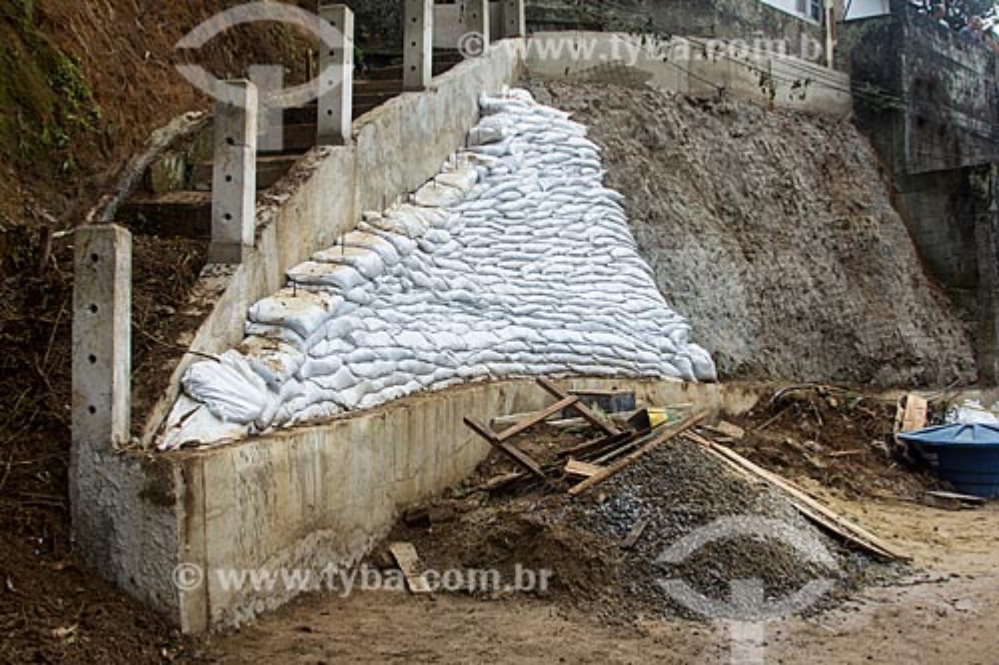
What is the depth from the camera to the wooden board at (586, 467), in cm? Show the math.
Edge pixels: (564, 465), (599, 472)
Real size across the line of sight ≈ 19.7 cm
Apparent size = √((599 - 564)² + (472 - 465)²) = 36 px
Focal length ≈ 1020 px
Distance from the camera = focal length × real size / apparent size = 1020 × 19.7 / 36 = 558.2 cm
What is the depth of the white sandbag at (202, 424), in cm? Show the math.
Edge pixels: (160, 432), (247, 432)
Real size across the line of sight ≈ 36.1 cm
Apparent size = 247 - 160 = 87 px
Distance from the camera = focal length × real size / apparent size = 1020 × 36.1 / 87 = 423.2 cm
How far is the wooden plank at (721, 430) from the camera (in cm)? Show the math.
Edge pixels: (704, 425), (744, 435)
Real size across the line of sight ≈ 29.9 cm
Apparent size = √((744 - 704)² + (435 - 425)²) = 41 px
Distance from the camera = focal length × real size / apparent size = 1020 × 29.9 / 41 = 743.9 cm
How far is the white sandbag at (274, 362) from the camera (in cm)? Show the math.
Edge pixels: (250, 336), (293, 378)
Real size across the line of sight ≈ 28.6 cm
Apparent size = √((293 - 250)² + (378 - 336)²) = 60 px
Distance from the camera = focal length × real size / apparent size = 1020 × 28.6 / 60 = 486.2 cm
